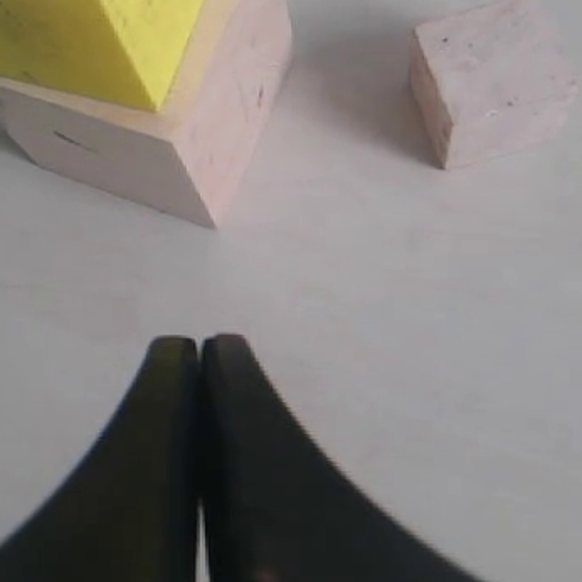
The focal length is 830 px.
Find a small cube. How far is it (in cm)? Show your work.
Location: (492, 78)
Opposite edges: (470, 11), (516, 150)
Apparent size = √((516 − 470)² + (150 − 11)²) = 146 px
Real size ≈ 5.1 cm
Depth = focal length × real size ÷ apparent size = 830 × 5.1 ÷ 146 = 29.0 cm
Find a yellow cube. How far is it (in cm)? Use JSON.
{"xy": [96, 22], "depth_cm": 19.7}
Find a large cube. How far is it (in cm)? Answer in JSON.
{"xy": [179, 158], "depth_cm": 24.8}
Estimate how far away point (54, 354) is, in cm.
30.1
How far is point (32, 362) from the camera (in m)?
0.302
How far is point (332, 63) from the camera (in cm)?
32.4
